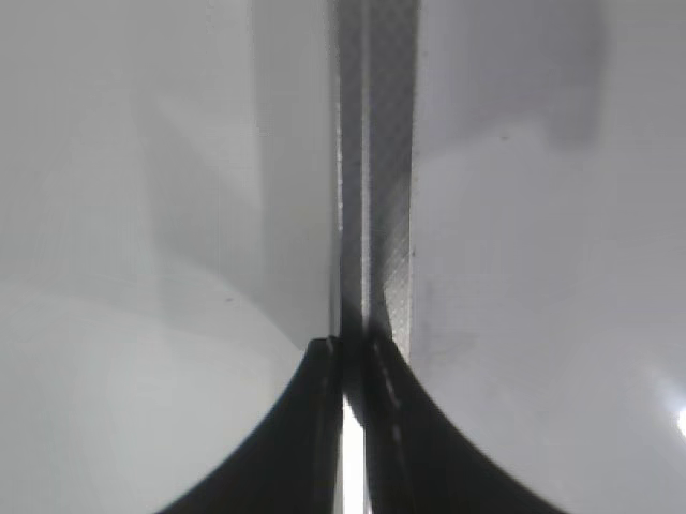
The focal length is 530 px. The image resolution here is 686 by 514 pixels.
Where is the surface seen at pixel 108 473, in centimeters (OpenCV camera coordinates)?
(-6.5, 6.5, 14.8)

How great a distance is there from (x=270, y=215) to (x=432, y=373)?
6.0 centimetres

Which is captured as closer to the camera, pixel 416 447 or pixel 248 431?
pixel 416 447

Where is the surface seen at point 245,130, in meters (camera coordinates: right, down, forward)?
(-0.023, -0.026, 0.125)

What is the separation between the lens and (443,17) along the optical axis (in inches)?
4.61

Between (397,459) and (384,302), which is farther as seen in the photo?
(384,302)

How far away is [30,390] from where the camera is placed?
0.457 ft

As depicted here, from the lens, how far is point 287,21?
11.9cm

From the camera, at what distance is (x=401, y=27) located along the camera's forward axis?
11.7 cm

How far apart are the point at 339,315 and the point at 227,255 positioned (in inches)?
1.26

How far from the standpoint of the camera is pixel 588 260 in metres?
0.134

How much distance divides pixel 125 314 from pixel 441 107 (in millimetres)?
94

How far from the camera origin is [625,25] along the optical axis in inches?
4.79

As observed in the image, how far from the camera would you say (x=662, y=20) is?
4.81 inches

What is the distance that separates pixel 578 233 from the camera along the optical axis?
0.133m

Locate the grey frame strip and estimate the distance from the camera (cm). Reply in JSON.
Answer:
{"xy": [377, 172], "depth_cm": 12.5}
